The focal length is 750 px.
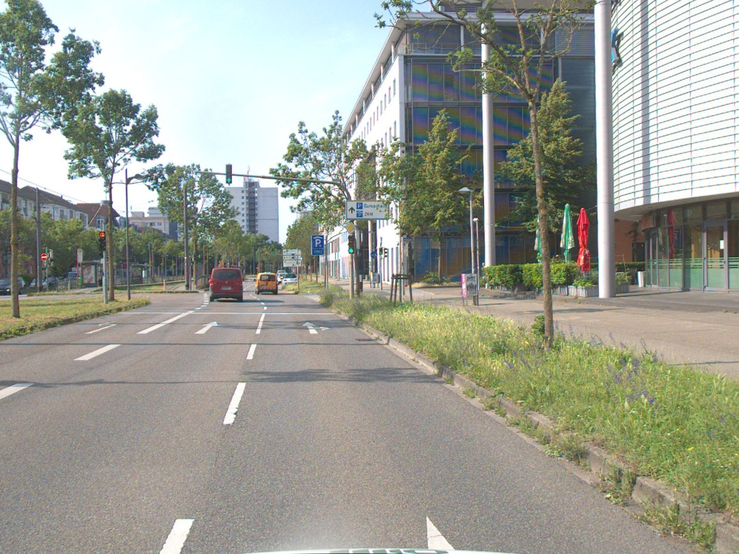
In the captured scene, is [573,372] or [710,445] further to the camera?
[573,372]

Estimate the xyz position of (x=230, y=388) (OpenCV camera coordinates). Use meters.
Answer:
(-1.93, 1.47, 10.32)

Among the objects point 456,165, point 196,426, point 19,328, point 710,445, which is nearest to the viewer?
point 710,445

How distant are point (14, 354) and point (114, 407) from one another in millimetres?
6739

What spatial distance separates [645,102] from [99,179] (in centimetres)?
2508

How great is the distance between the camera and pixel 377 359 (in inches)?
548

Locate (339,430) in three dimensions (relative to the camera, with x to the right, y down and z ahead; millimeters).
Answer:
(-300, 1466, 7488)

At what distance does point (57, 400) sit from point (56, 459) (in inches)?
130

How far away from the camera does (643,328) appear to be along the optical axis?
1767 centimetres

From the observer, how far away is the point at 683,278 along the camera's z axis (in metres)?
29.9

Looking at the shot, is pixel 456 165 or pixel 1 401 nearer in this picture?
pixel 1 401

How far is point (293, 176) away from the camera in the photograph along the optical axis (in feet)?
124

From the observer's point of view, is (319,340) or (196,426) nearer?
(196,426)

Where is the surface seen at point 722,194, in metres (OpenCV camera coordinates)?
(12.06, -2.70, 25.80)

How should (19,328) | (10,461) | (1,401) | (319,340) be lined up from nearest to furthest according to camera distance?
(10,461)
(1,401)
(319,340)
(19,328)

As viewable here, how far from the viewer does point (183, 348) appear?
1583 cm

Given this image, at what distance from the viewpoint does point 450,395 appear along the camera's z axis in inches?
384

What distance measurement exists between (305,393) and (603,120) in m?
22.8

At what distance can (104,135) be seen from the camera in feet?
123

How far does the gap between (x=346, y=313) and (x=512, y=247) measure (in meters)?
38.6

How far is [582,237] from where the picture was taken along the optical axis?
34983mm

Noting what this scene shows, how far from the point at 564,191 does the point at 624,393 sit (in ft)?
177

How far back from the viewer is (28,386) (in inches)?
403
